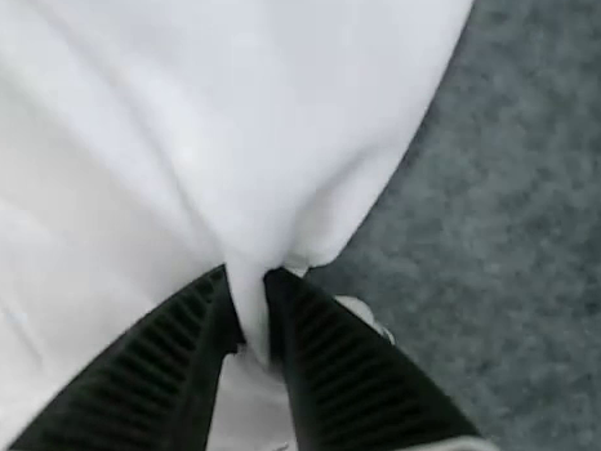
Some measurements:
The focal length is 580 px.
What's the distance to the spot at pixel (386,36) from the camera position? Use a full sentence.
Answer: The camera sees the spot at pixel (386,36) at a depth of 11.3 centimetres.
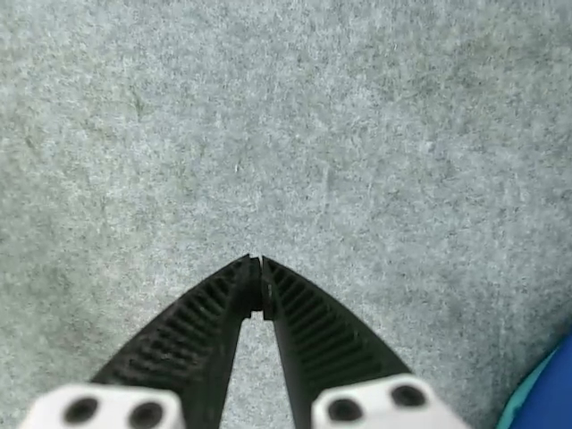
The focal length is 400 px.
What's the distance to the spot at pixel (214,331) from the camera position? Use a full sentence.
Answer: The camera sees the spot at pixel (214,331) at a depth of 9.8 centimetres.
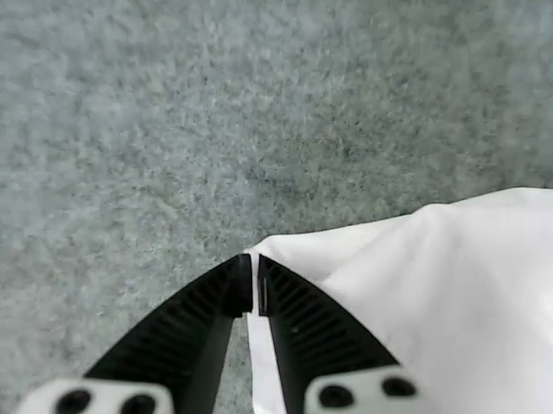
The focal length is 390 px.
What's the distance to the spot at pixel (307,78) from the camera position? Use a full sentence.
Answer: The camera sees the spot at pixel (307,78) at a depth of 14.4 centimetres.
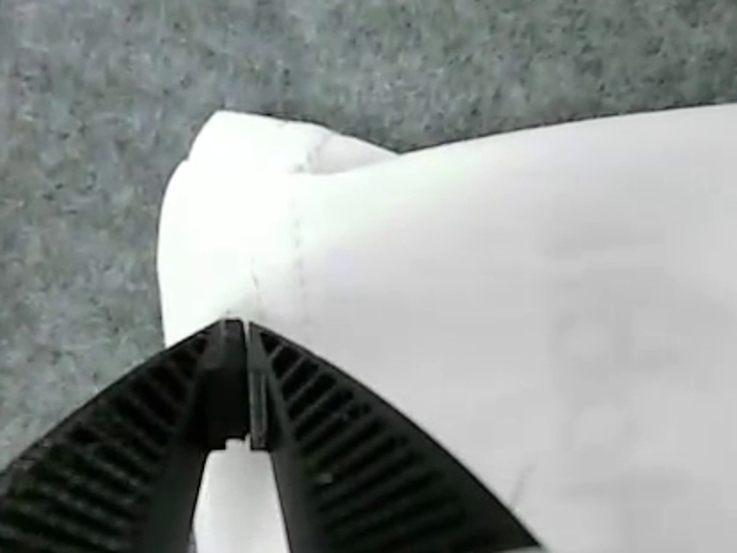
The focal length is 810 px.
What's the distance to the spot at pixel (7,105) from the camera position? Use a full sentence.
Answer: The camera sees the spot at pixel (7,105) at a depth of 13.1 centimetres.
